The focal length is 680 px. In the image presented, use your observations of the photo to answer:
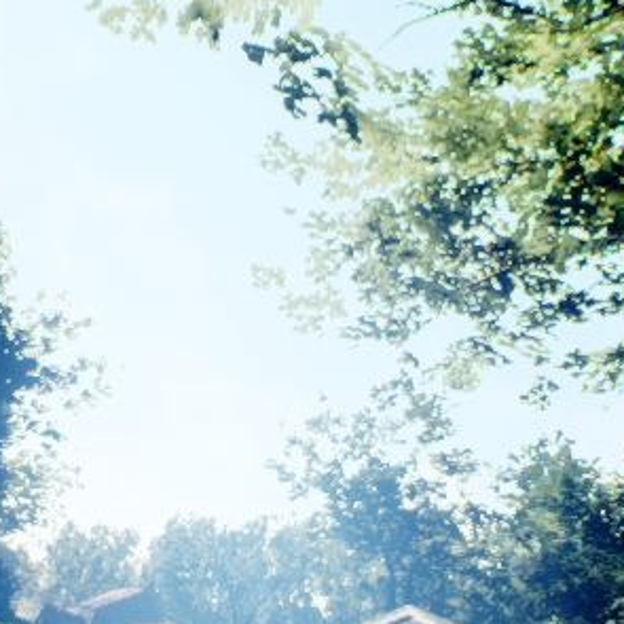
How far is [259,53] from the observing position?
128 inches

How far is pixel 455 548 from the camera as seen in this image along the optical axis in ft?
155

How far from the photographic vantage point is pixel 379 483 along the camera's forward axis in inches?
1734

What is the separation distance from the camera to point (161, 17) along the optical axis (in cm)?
404

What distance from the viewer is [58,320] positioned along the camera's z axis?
43.1 metres

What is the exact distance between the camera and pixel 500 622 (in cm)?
6888

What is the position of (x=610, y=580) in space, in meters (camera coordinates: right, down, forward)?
(28.40, 26.35, 66.19)

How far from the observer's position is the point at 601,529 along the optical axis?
7104 centimetres

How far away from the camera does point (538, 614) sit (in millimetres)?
75544

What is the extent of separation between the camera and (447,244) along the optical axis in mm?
9399
